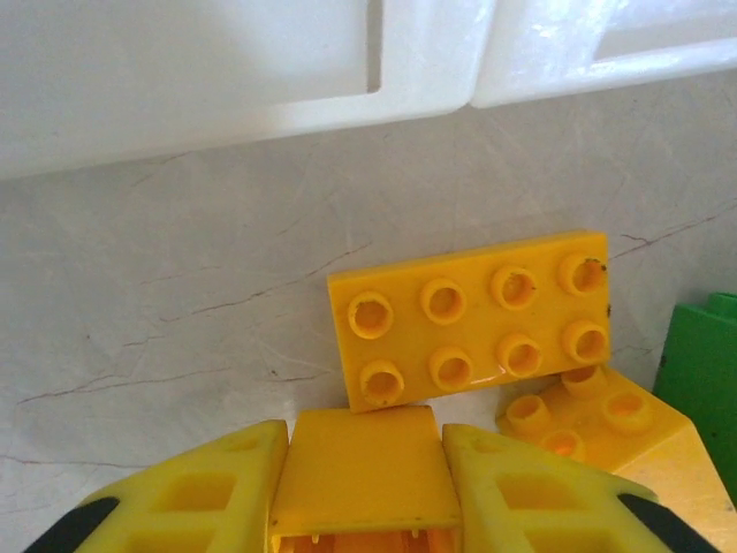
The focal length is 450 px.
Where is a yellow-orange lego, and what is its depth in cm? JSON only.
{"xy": [431, 327], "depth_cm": 9.9}
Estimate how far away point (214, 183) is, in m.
0.10
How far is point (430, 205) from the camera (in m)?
0.10
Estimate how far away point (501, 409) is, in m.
0.12
